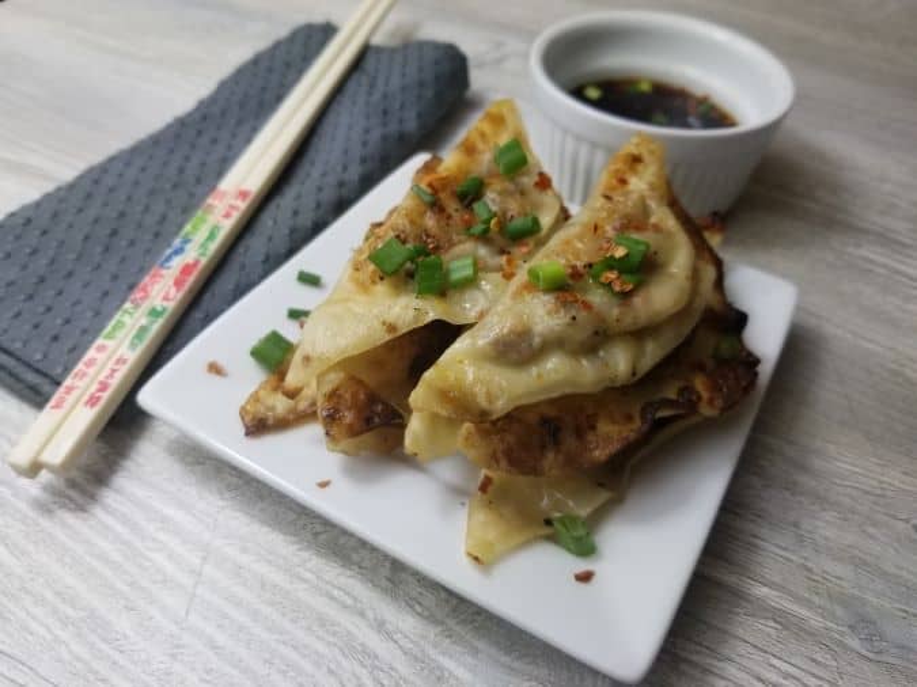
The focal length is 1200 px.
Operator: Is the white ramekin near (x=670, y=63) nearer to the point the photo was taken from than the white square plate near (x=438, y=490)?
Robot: no
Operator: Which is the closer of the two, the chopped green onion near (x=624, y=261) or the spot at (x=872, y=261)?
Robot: chopped green onion near (x=624, y=261)
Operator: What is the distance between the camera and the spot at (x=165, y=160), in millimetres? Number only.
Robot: 433
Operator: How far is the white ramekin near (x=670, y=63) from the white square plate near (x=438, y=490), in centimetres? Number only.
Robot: 22.2
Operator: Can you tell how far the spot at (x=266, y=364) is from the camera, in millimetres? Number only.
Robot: 332
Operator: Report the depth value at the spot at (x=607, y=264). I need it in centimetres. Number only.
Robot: 30.0
